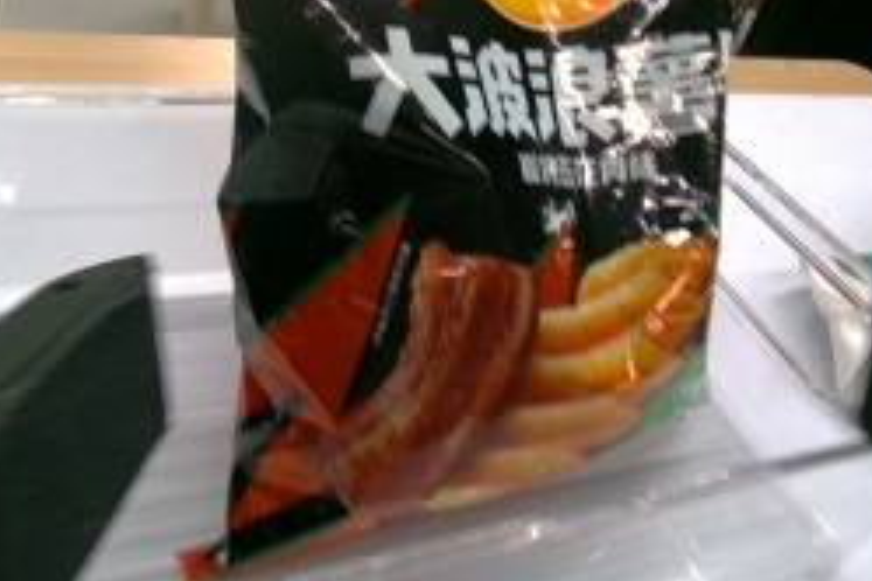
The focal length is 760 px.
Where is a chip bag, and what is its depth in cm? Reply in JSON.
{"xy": [467, 197], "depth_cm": 15.8}
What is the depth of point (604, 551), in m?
0.225
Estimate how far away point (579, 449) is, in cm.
18.9
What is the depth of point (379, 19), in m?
0.155
